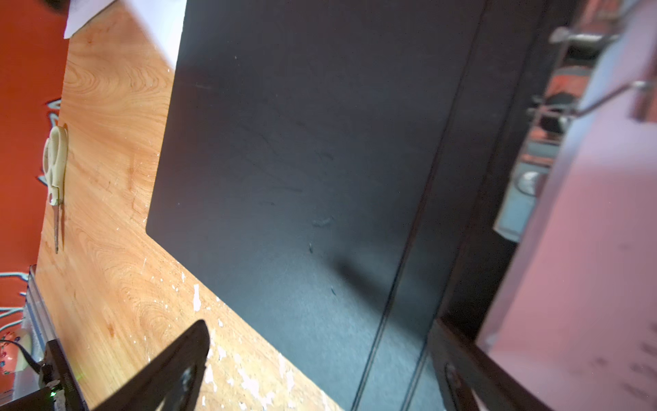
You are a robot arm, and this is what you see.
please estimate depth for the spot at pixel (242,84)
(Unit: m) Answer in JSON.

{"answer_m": 0.169}

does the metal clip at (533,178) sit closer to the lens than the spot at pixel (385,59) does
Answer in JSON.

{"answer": true}

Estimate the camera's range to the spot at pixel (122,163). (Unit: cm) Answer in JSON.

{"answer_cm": 27.2}

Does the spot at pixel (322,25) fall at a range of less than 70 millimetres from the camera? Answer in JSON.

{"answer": false}

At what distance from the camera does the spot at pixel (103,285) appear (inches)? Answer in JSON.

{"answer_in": 11.2}

